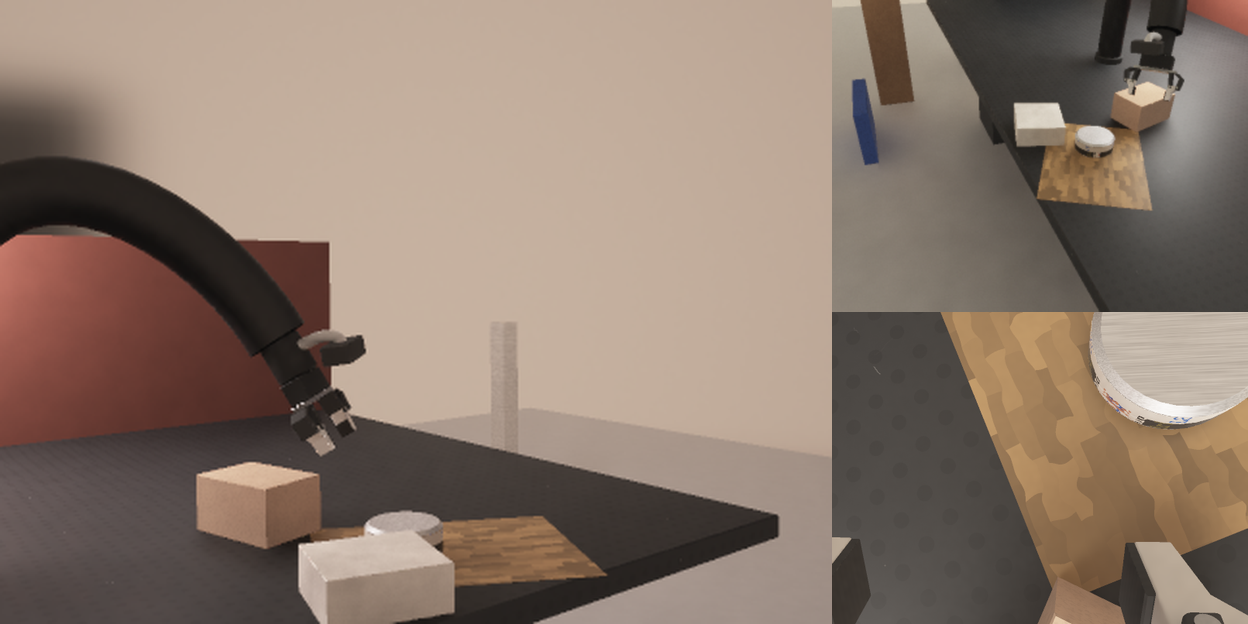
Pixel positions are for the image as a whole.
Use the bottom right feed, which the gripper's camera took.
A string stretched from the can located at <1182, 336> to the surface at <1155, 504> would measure 8 centimeters.
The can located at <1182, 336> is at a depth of 17 centimeters.
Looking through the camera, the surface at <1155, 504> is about 20 centimeters away.
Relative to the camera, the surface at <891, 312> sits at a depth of 22 centimeters.
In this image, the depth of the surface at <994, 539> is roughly 20 centimeters.
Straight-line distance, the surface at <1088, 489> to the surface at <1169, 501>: 4 centimeters.
